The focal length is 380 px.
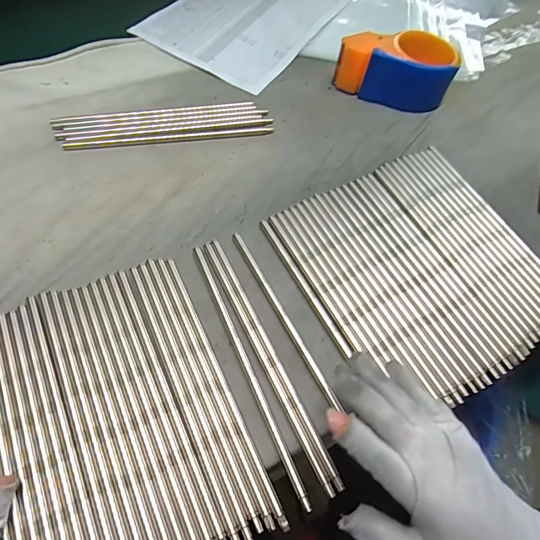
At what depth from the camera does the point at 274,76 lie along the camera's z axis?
0.500 metres

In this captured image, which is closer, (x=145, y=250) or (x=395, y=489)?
(x=395, y=489)

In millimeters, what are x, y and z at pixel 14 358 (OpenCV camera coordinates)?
(-197, 69, 297)

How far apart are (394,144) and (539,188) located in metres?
0.166

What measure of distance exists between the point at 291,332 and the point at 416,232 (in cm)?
16.6

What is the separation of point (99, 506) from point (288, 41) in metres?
0.565

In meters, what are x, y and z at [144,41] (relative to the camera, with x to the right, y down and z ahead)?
(-0.168, -0.304, 0.512)

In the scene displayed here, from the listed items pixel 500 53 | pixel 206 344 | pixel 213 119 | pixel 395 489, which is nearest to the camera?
pixel 395 489

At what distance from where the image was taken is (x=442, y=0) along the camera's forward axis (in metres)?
0.625

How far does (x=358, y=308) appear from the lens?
0.334 m

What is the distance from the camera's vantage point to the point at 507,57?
21.88 inches

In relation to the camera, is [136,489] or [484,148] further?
[484,148]

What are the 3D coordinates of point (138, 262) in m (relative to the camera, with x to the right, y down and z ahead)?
(-0.118, -0.007, 0.346)

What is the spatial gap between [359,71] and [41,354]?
1.476 ft

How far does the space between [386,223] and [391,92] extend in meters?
0.196

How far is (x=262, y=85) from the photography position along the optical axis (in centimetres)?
48.8

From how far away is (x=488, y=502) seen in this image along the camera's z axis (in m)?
0.231

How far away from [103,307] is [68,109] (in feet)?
0.873

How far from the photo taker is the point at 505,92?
519 mm

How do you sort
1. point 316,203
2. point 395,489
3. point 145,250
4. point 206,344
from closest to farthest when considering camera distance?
point 395,489, point 206,344, point 145,250, point 316,203

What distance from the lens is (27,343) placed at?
30.5cm

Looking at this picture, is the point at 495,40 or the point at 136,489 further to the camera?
the point at 495,40

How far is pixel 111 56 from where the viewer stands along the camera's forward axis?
493mm
